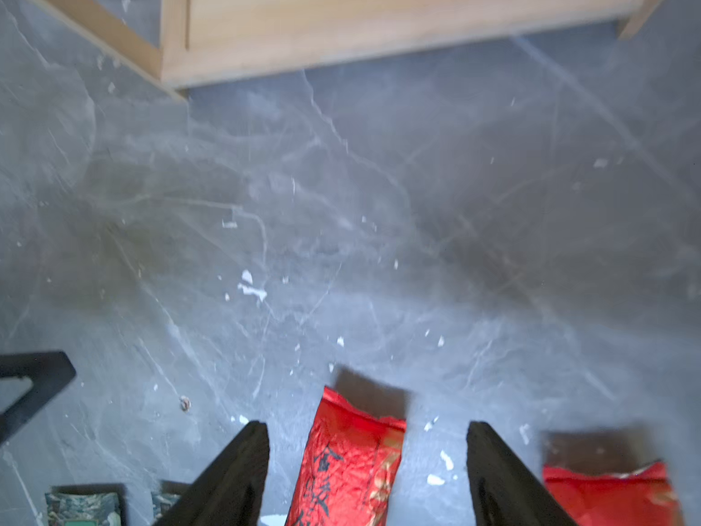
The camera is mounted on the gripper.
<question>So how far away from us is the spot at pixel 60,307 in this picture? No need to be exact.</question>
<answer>That's 27 centimetres.</answer>
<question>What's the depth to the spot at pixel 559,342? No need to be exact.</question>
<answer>Its depth is about 17 centimetres.</answer>
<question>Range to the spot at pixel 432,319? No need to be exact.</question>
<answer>About 19 centimetres.</answer>
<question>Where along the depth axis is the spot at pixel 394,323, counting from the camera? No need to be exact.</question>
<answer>Around 20 centimetres.</answer>
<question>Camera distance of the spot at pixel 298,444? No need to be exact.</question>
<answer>It's roughly 21 centimetres from the lens.</answer>
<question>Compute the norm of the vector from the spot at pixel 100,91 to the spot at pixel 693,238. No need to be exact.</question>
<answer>About 44 centimetres, straight-line.</answer>
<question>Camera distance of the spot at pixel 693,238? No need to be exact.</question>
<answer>I'd say 16 centimetres.</answer>
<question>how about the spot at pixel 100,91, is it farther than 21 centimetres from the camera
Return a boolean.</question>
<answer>true</answer>
